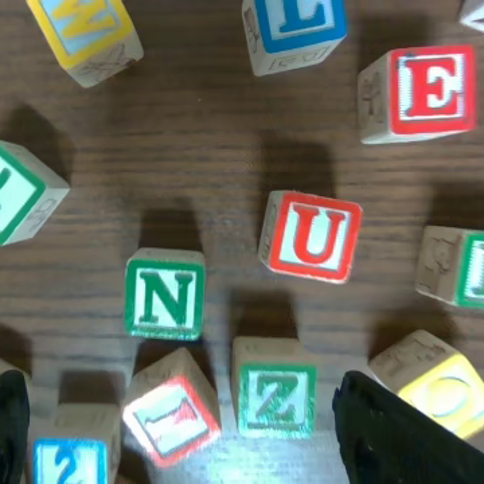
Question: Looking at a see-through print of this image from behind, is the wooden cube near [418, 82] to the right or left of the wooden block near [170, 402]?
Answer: Left

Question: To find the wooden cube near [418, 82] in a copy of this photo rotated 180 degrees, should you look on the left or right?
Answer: Left

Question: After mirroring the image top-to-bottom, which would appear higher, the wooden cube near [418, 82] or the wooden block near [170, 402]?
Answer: The wooden block

